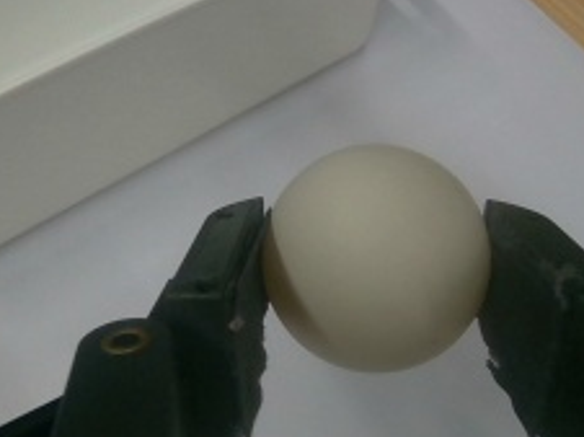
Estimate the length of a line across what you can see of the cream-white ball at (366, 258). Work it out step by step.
Real span ≈ 3.5 cm
Endpoints: (275, 258), (489, 258)
Span in the image = 489 - 275 = 214 px
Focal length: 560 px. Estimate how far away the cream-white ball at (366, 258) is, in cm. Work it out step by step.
Distance = focal length · real span / span in the image = 560 · 3.5 / 214 = 9.2 cm
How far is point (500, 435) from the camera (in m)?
0.24
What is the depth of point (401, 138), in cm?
29.4
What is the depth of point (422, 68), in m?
0.31
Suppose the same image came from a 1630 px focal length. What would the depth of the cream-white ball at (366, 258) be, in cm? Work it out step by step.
Distance = focal length · real span / span in the image = 1630 · 3.5 / 214 = 26.7 cm
